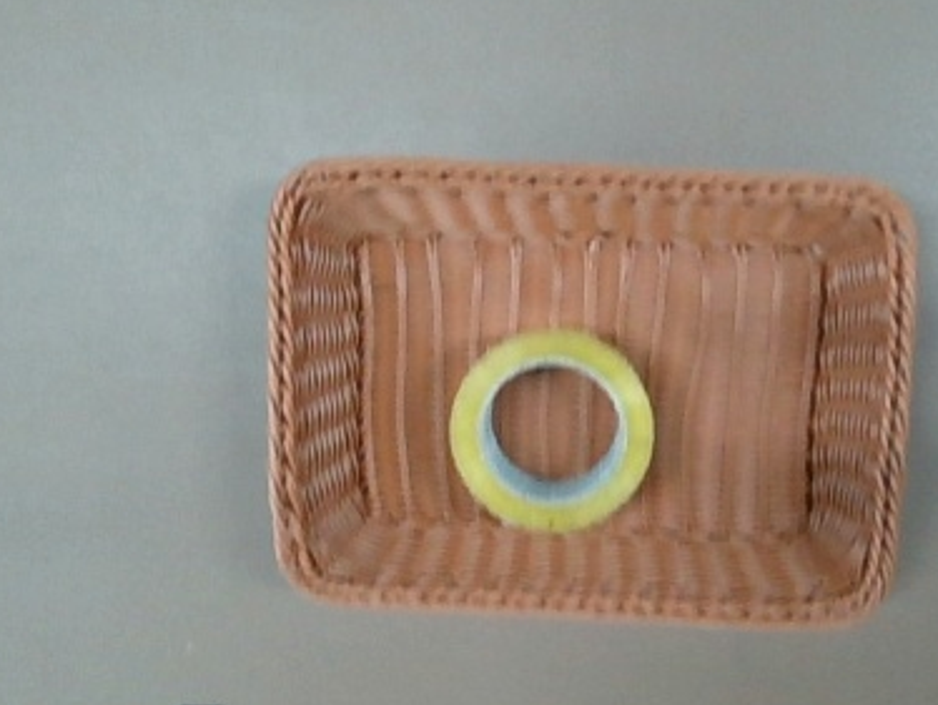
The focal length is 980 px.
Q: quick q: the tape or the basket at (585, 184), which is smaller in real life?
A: The tape
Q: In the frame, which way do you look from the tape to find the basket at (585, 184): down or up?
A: Up
